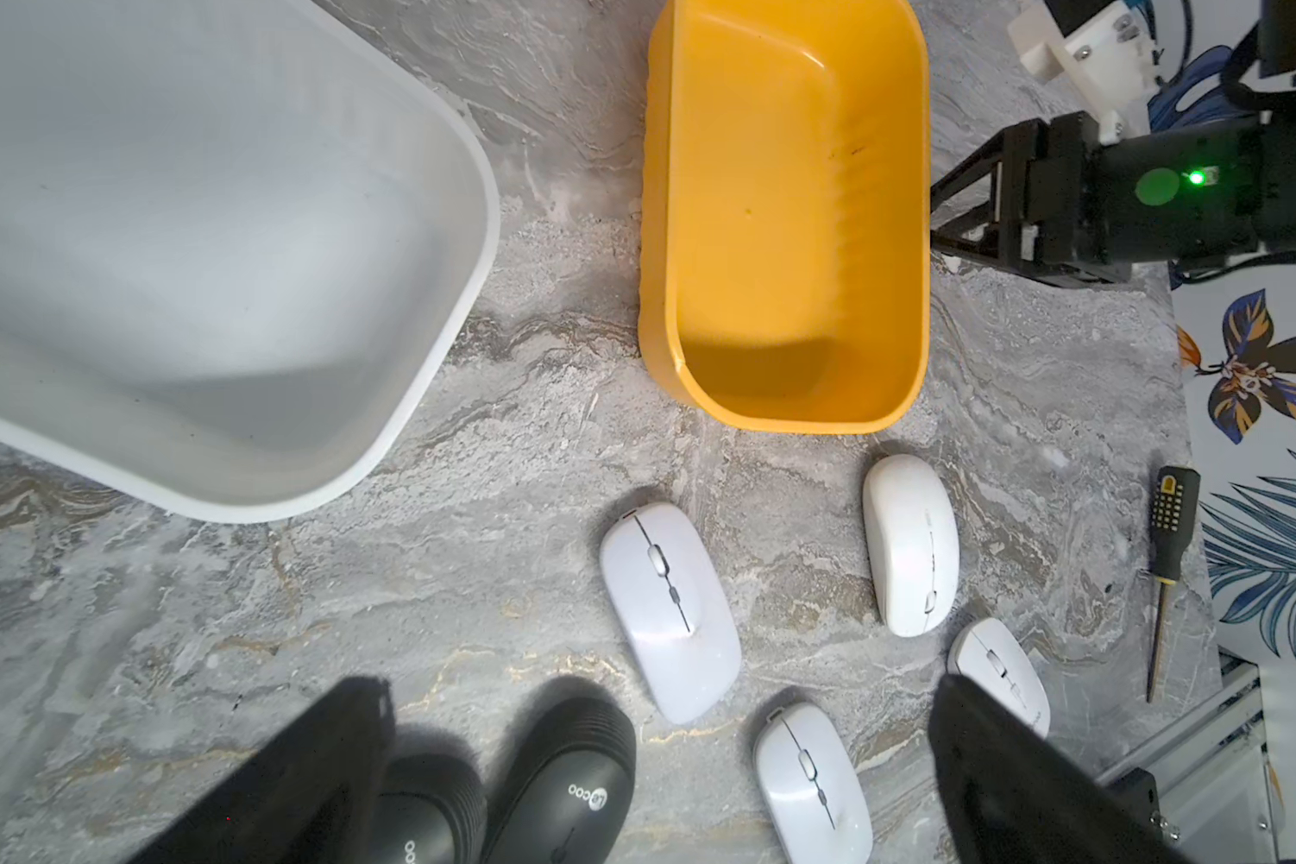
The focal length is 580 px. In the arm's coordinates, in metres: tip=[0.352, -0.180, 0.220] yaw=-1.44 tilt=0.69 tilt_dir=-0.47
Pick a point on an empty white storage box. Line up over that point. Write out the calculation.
Empty white storage box: pixel (114, 163)
Going straight down, the gripper lands at: (482, 537)
Gap right in the picture ≈ -0.146 m
Gap up in the picture ≈ 0.147 m
Picture right, in the arm's axes = (cos(yaw), sin(yaw)) = (cos(-1.44), sin(-1.44)) = (0.130, -0.991)
Picture up, in the arm's axes = (-sin(yaw), cos(yaw)) = (0.991, 0.130)
Move = gap right × picture right + gap up × picture up = -0.146 × (0.130, -0.991) + 0.147 × (0.991, 0.130) = (0.127, 0.164) m
New position = tip + move = (0.352, -0.180) + (0.127, 0.164) = (0.479, -0.016) m
Length of the move = √(0.127² + 0.164²) = 0.207 m
Lined up before moving (within 0.02 m)? 0.207 ≥ 0.02, so no
